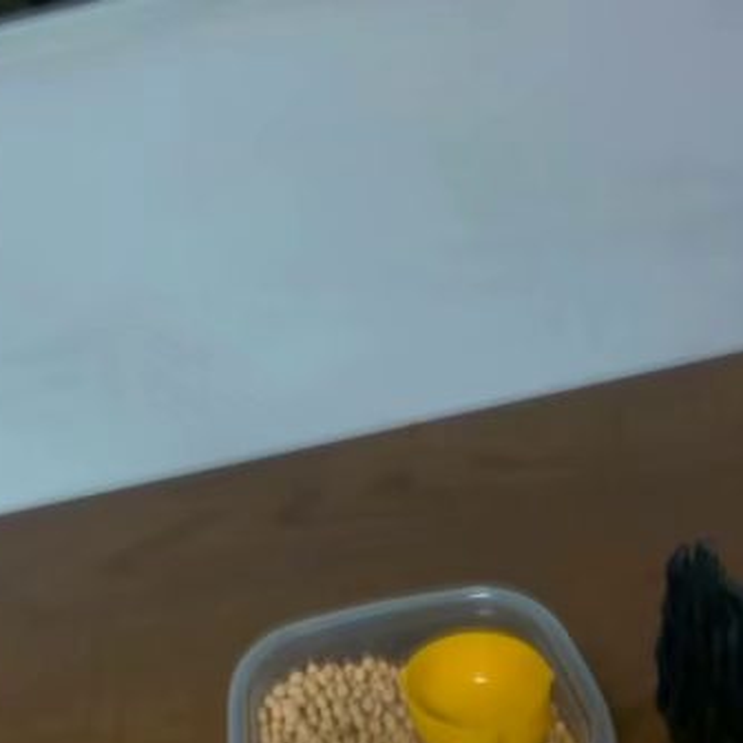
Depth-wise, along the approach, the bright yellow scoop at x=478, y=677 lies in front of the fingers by 17 cm.
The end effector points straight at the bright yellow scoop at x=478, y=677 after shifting 9 cm to the right and 18 cm down.
